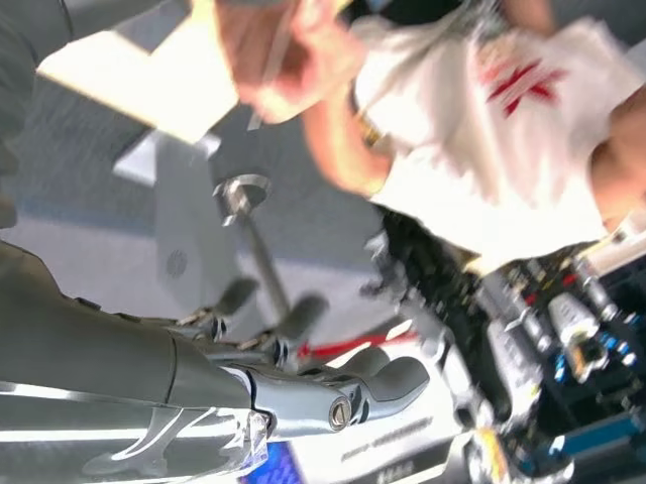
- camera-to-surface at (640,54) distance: 8.3 ft
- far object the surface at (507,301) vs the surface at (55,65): the surface at (507,301)
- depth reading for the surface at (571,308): 12.2 ft
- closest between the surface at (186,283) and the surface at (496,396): the surface at (186,283)
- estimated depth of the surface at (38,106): 4.3 ft
